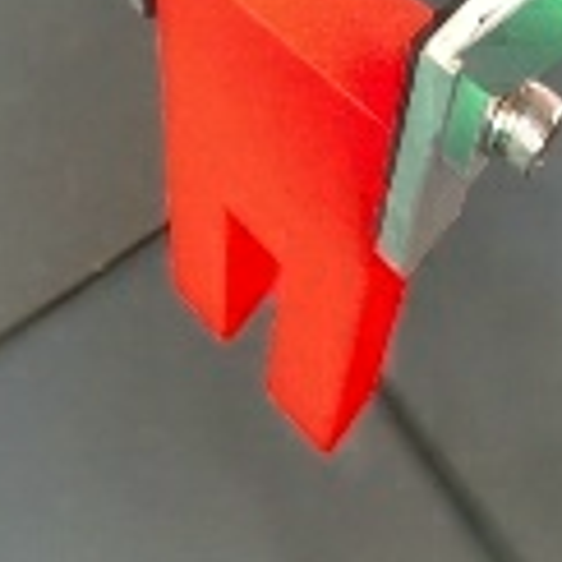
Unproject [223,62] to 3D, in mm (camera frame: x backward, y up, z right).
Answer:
(-155, 36, -13)

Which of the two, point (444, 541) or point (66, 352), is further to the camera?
point (66, 352)

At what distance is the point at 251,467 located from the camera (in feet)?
1.308

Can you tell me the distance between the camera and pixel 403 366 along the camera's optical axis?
0.410 meters

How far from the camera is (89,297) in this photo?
44.0cm

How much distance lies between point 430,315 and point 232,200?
244 millimetres

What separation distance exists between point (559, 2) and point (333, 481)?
32.0cm

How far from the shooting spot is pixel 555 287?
372mm

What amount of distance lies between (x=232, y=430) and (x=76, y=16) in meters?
0.204

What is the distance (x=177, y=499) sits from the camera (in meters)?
0.388

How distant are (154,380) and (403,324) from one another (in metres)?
0.144

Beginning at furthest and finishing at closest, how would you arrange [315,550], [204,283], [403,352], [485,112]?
1. [403,352]
2. [315,550]
3. [204,283]
4. [485,112]

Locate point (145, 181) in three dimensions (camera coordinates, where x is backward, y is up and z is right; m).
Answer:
(-0.449, 0.047, -0.086)

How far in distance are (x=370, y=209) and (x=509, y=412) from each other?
0.867 ft

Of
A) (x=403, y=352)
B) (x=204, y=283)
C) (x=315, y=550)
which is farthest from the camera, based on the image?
(x=403, y=352)

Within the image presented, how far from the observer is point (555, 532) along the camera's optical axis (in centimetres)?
36.6

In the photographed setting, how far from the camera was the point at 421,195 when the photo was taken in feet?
0.396

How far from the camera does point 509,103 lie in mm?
105

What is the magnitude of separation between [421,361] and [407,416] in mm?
26

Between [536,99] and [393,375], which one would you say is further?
[393,375]

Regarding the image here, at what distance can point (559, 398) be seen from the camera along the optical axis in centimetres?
36.8

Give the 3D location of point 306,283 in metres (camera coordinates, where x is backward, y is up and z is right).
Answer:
(-0.176, 0.000, 0.006)

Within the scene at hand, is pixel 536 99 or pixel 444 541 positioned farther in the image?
pixel 444 541
